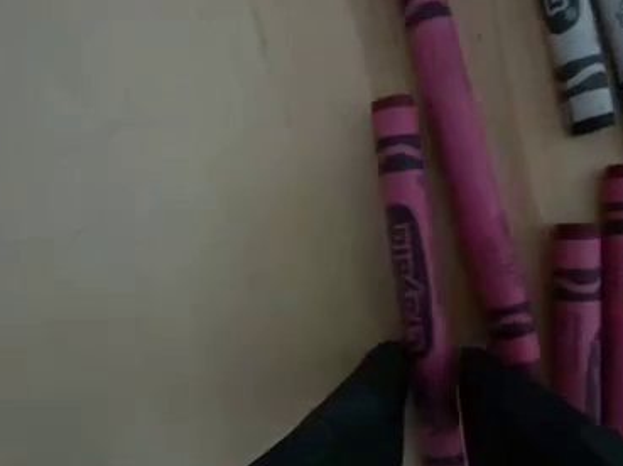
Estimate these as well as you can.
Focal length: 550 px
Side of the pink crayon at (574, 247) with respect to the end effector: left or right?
Right.

